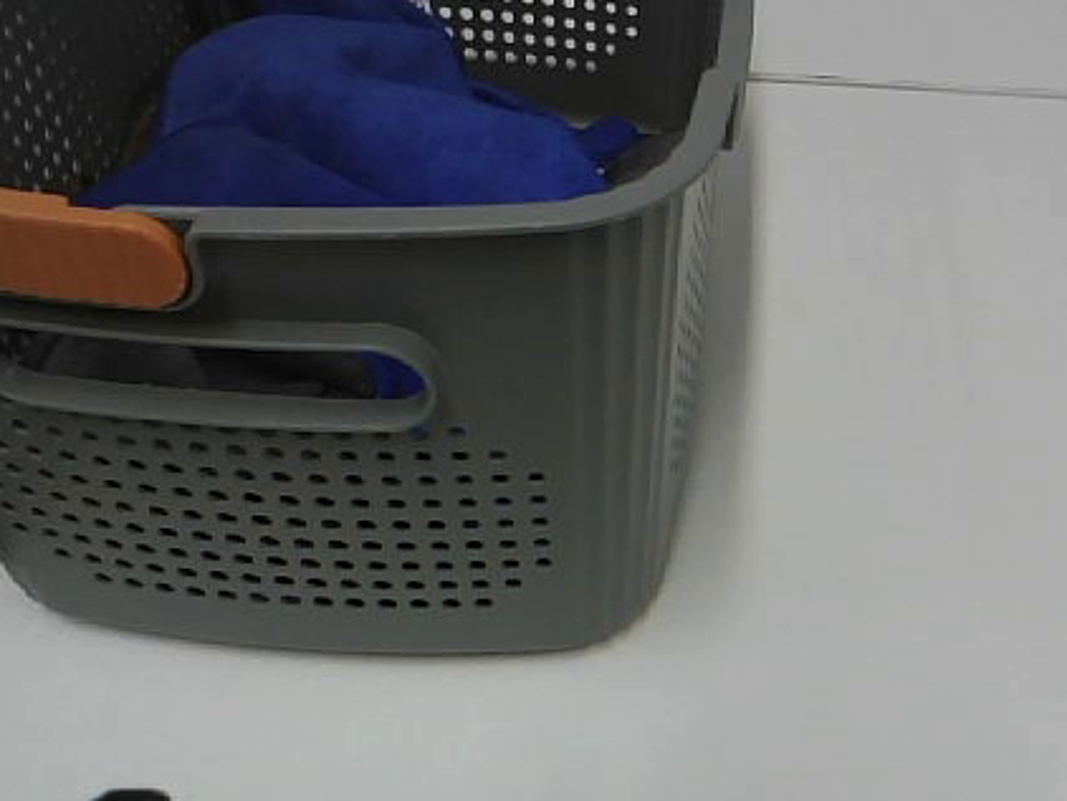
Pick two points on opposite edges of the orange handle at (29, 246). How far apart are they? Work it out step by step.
Actual span: about 2.5 cm
Opposite edges: (23, 297), (37, 192)
Span in the image = sqrt((37 - 23)^2 + (297 - 192)^2) = 106 px
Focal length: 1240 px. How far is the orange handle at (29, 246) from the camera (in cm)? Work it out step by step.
Distance = focal length * actual span / span in the image = 1240 * 2.5 / 106 = 29.2 cm
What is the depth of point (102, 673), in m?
0.426
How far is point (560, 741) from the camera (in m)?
0.413
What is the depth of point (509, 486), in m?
0.358
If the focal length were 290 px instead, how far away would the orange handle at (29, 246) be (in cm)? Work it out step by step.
Distance = focal length * actual span / span in the image = 290 * 2.5 / 106 = 6.8 cm
